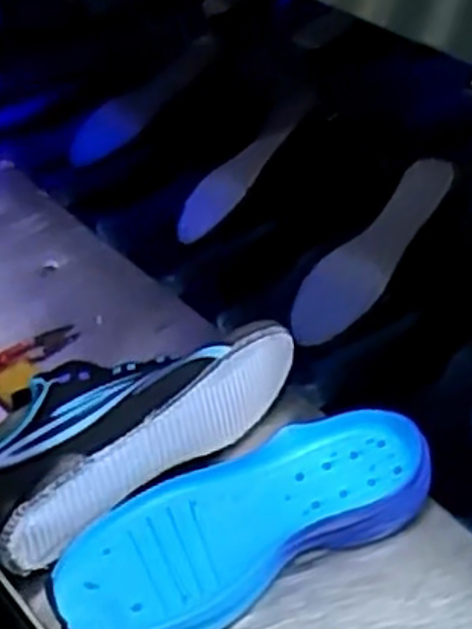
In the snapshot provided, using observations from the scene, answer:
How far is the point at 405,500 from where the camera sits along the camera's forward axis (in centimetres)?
60.4

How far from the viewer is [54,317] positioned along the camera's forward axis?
76.8 centimetres

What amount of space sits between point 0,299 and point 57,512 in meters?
0.279

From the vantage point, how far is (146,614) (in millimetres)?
559

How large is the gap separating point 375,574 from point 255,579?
0.082 meters

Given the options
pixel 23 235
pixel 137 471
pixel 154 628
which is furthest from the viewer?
pixel 23 235

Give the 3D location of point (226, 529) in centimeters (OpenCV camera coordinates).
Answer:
(-0.4, 13.5, 60.3)

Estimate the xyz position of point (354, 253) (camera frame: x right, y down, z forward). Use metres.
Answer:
(0.114, -0.059, 0.827)

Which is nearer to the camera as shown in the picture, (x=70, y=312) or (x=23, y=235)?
(x=70, y=312)

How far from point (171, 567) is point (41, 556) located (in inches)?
3.13

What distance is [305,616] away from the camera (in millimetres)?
577

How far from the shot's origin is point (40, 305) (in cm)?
78.7

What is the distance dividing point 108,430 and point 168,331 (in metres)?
0.185

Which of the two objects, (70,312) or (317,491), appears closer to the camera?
(317,491)

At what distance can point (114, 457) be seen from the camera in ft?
1.926

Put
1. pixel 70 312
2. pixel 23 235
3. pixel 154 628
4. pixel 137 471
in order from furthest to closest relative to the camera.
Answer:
pixel 23 235
pixel 70 312
pixel 137 471
pixel 154 628

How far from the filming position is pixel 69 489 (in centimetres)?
57.4

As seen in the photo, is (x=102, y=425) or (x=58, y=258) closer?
(x=102, y=425)

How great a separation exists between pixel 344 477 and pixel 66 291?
0.315 m

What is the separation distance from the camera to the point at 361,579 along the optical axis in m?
0.595

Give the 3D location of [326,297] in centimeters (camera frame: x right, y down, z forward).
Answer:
(8.7, -1.7, 82.5)

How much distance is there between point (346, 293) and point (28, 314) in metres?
0.285

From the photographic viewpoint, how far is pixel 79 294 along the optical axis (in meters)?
0.787
